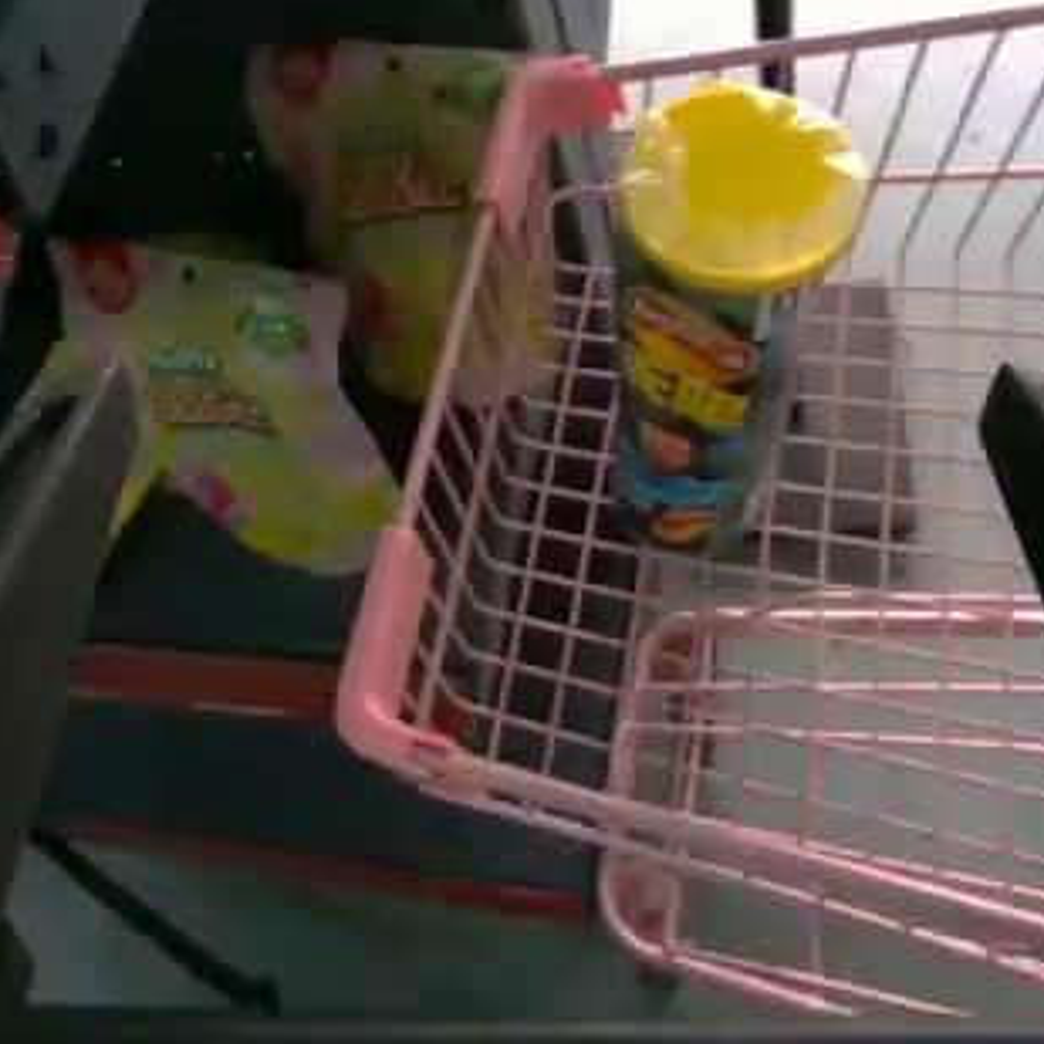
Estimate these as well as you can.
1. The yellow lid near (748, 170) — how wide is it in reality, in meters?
0.068
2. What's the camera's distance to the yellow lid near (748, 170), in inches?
12.7
